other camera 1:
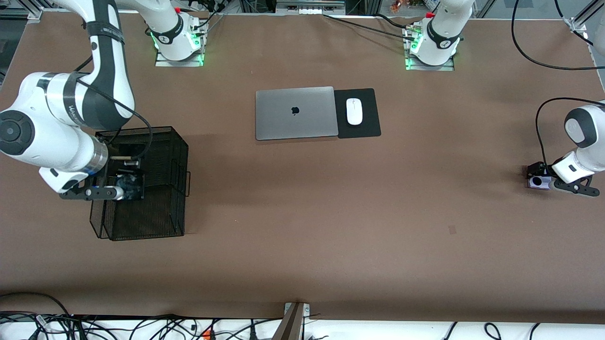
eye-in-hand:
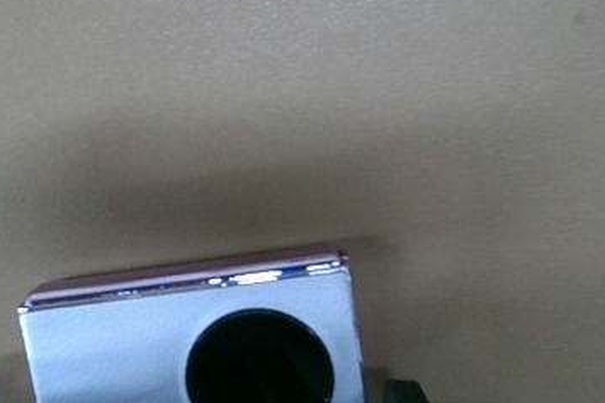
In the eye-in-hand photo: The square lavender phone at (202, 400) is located 2.4cm from the end effector's fingertips.
